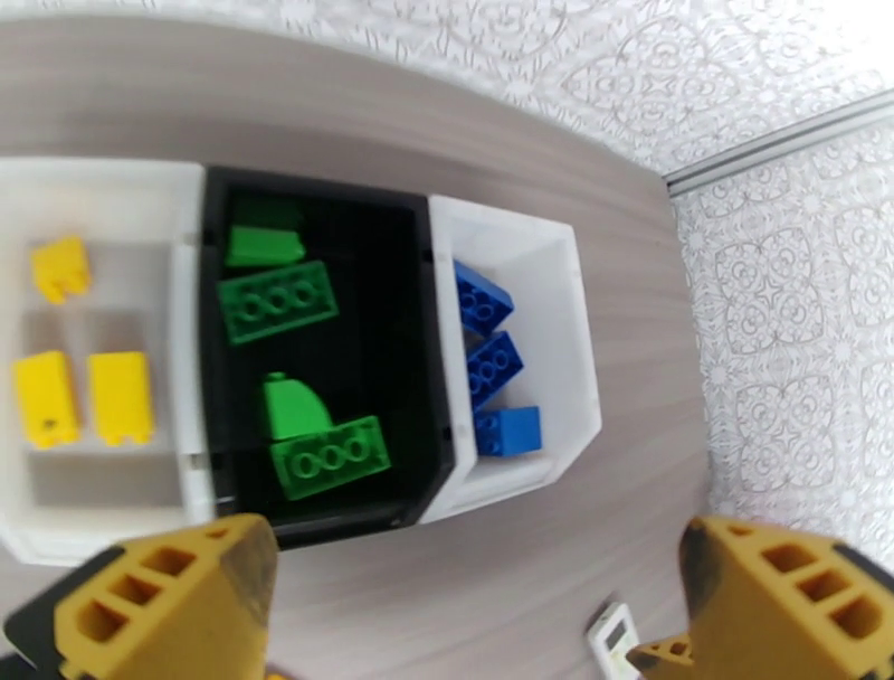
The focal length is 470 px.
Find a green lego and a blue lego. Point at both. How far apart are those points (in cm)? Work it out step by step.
Green lego: pixel (321, 461), depth: about 23.6 cm
Blue lego: pixel (507, 431), depth: about 30.7 cm
Difference in the image plane: about 10.6 cm
Depth difference = 30.7 - 23.6 = 7.1 cm
Distance = sqrt(difference in the image plane^2 + depth difference^2) = sqrt(10.6^2 + 7.1^2) = 12.8 cm
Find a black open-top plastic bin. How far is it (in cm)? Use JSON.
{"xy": [370, 359], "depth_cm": 27.6}
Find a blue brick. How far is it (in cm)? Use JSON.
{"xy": [495, 362], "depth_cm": 32.5}
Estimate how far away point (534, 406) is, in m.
0.34
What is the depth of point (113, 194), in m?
0.15
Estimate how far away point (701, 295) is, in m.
0.66
